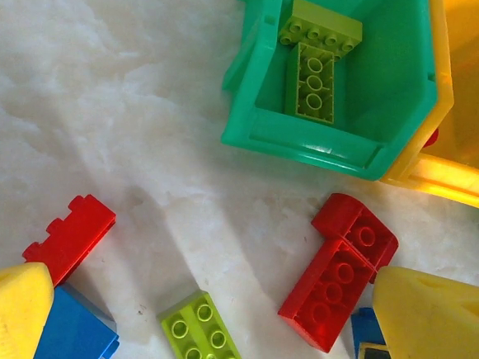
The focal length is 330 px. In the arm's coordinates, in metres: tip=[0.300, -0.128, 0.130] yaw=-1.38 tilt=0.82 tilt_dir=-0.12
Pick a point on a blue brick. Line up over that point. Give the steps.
Blue brick: pixel (75, 334)
Spot straight below the gripper: (151, 275)
Offset right in the image ≈ -0.040 m
Offset up in the image ≈ -0.027 m
Image right, in the arm's axes = (cos(yaw), sin(yaw)) = (cos(-1.38), sin(-1.38)) = (0.190, -0.982)
Image up, in the arm's axes = (-sin(yaw), cos(yaw)) = (0.982, 0.190)
Move = offset right · image right + offset up · image up = -0.040 · (0.190, -0.982) + (-0.027) · (0.982, 0.190) = (-0.034, 0.034) m
New position = tip + move = (0.300, -0.128) + (-0.034, 0.034) = (0.266, -0.094) m
Length of the move = √((-0.034)² + 0.034²) = 0.048 m
Already lined up (within 0.02 m)? 0.048 ≥ 0.02, so no
